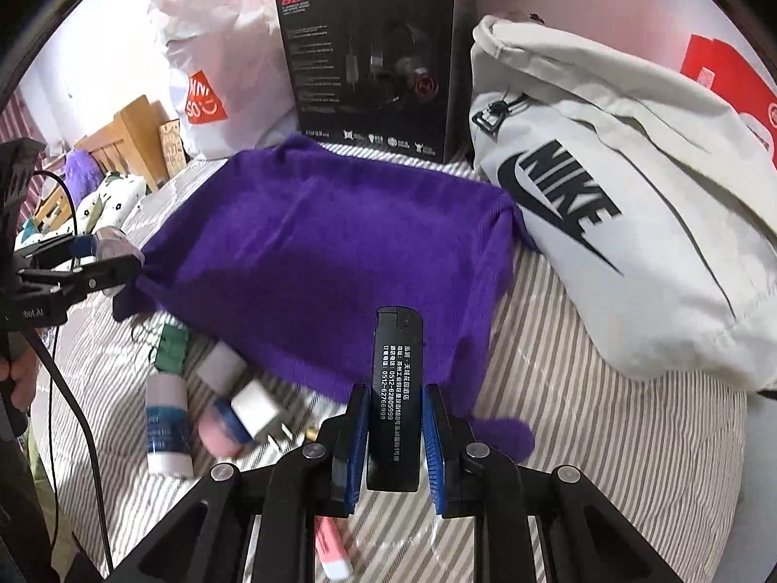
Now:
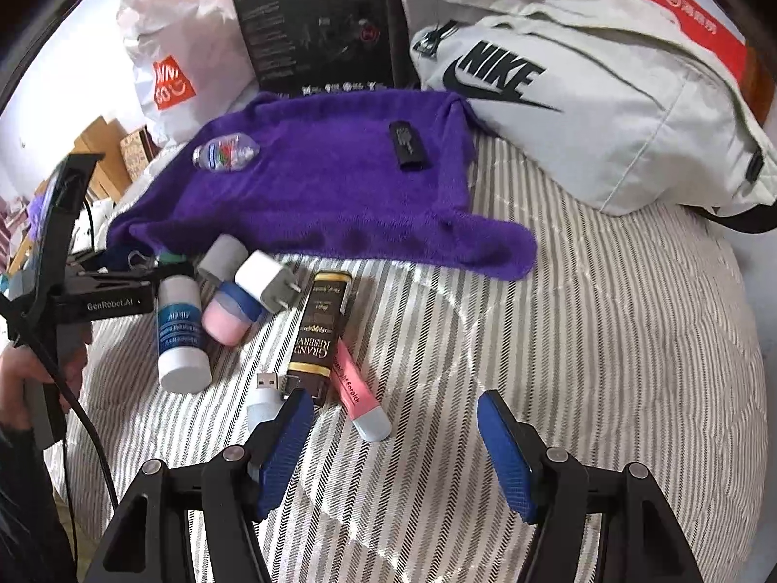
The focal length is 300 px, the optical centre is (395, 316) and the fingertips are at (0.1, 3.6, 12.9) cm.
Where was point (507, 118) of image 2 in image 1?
[560, 251]
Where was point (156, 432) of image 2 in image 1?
[154, 499]
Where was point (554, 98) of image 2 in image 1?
[620, 253]
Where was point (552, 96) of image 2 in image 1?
[618, 250]
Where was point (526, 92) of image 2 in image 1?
[589, 233]
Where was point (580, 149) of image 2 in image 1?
[626, 322]
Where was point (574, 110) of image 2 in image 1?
[637, 279]
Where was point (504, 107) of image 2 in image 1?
[560, 237]
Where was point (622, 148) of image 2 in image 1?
[670, 340]
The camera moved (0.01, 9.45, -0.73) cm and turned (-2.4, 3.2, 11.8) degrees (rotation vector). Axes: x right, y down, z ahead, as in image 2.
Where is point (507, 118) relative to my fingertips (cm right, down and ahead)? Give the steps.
In image 1: (560, 251)
Lens distortion: too large to triangulate
Depth ≈ 21.2 cm
Right of the camera ≈ 10.0 cm
Down from the camera ≈ -17.7 cm
Offset = (right, down, depth) - fingertips = (10.0, -17.7, 21.2) - (0.1, 3.6, 12.9) = (9.9, -21.3, 8.3) cm
Between the fingers? no
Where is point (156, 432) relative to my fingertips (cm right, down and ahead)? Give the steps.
In image 1: (154, 499)
Lens distortion: too large to triangulate
Depth ≈ 14.6 cm
Right of the camera ≈ -16.5 cm
Down from the camera ≈ 8.1 cm
Offset = (right, down, depth) - fingertips = (-16.5, 8.1, 14.6) - (0.1, 3.6, 12.9) = (-16.6, 4.5, 1.7) cm
Between the fingers? no
